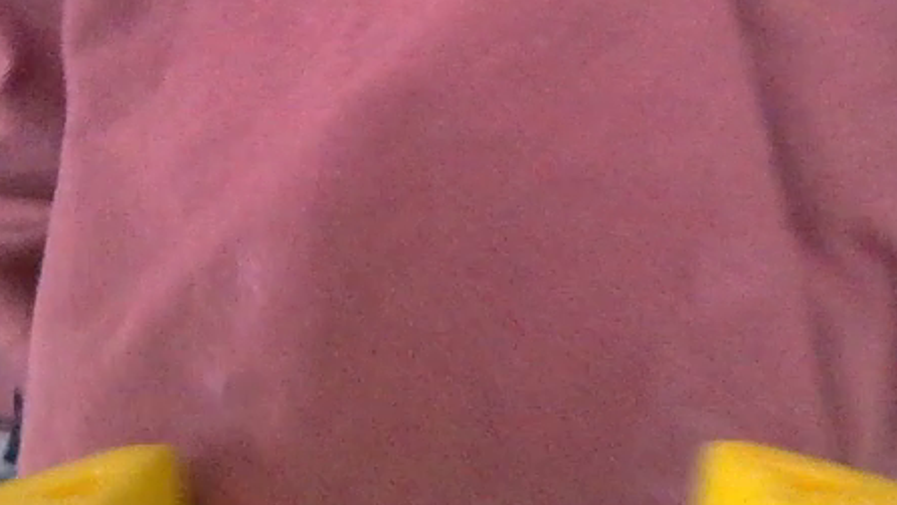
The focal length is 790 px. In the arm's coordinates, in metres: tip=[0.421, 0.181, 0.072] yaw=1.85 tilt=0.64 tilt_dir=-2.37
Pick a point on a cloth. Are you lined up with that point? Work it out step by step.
Cloth: at (413, 113)
Going straight down, the gripper lands at: (447, 472)
Gap right in the picture: about -0.007 m
Gap up in the picture: about 0.046 m
Picture right, in the arm's axes = (cos(yaw), sin(yaw)) = (cos(1.85), sin(1.85)) = (-0.276, 0.961)
Picture up, in the arm's axes = (-sin(yaw), cos(yaw)) = (-0.961, -0.276)
Move = gap right * picture right + gap up * picture up = -0.007 * (-0.276, 0.961) + 0.046 * (-0.961, -0.276) = (-0.042, -0.019) m
Goal = tip + move = (0.421, 0.181) + (-0.042, -0.019) = (0.379, 0.162) m
Distance to move = sqrt((-0.042)^2 + (-0.019)^2) = 0.046 m
Lined up (within 0.02 m)? 0.046 >= 0.02, so no
